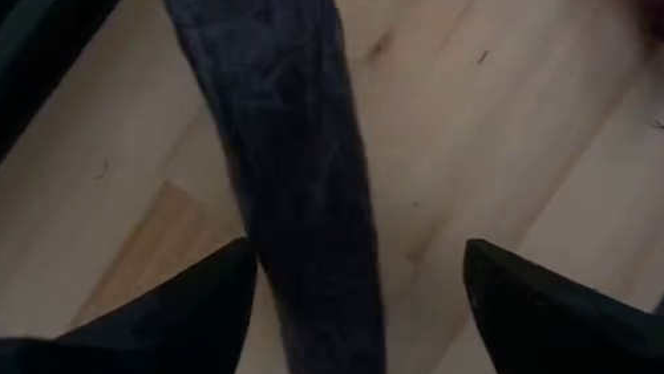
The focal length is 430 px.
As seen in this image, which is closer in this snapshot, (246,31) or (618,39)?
(246,31)

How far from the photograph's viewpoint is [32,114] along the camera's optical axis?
10.6 centimetres

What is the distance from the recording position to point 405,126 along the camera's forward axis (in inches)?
4.64

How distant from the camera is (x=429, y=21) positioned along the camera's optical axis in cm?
11.8

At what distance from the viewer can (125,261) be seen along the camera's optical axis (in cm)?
11.1

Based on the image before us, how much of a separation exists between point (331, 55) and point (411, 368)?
8.5 cm

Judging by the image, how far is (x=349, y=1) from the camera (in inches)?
4.57

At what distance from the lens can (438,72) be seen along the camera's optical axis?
0.389ft

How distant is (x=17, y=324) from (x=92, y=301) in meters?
0.019

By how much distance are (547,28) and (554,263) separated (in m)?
0.066

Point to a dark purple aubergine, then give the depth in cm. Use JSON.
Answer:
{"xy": [287, 143], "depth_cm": 9.5}

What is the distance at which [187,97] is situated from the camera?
110 millimetres

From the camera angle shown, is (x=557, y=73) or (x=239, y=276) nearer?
(x=239, y=276)

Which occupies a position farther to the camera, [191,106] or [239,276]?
[191,106]

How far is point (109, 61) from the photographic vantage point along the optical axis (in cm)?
10.9

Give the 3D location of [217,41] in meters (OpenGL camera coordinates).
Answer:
(-0.024, 0.030, -0.089)

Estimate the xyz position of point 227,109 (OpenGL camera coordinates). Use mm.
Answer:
(-23, 17, -93)

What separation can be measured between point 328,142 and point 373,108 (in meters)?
0.026
